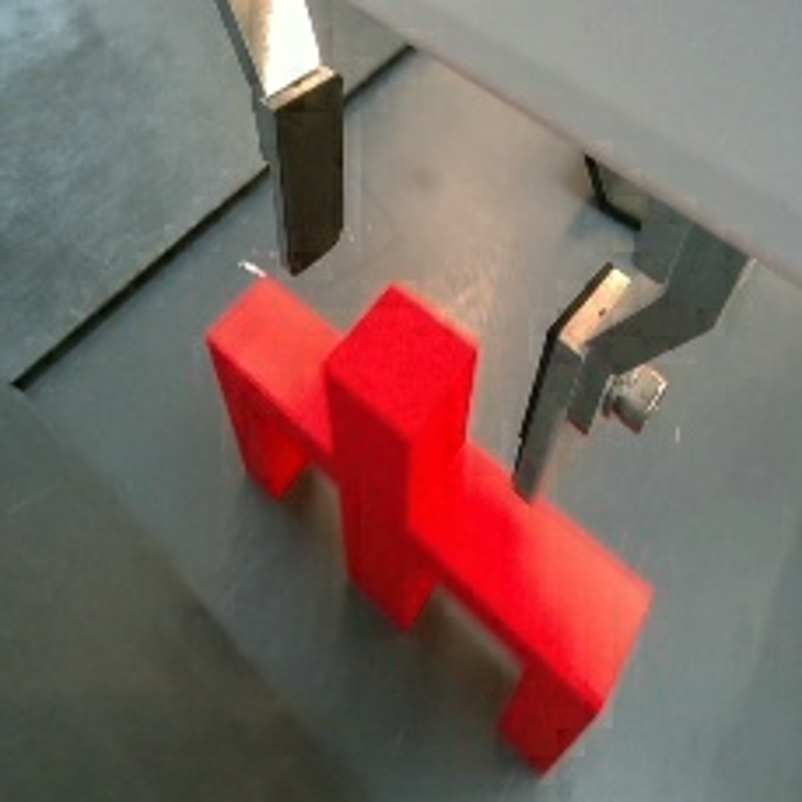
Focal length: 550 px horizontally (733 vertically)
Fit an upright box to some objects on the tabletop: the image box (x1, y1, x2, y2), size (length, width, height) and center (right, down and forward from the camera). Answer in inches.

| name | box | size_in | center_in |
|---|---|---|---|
| red plastic block | [210, 280, 651, 770] | [6.0, 1.3, 3.9] | [0.0, 1.1, 7.3] |

